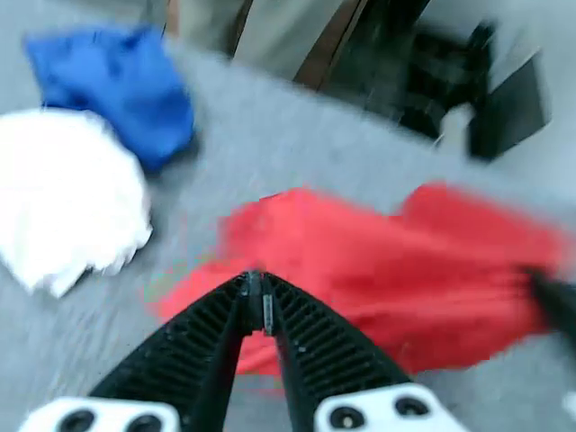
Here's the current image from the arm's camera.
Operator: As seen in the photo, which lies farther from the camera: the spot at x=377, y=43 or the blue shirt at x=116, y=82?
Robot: the spot at x=377, y=43
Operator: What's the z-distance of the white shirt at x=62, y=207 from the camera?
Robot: 350 millimetres
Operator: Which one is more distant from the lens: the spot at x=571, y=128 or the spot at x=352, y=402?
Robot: the spot at x=571, y=128
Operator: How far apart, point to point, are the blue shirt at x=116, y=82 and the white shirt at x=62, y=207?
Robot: 122 millimetres
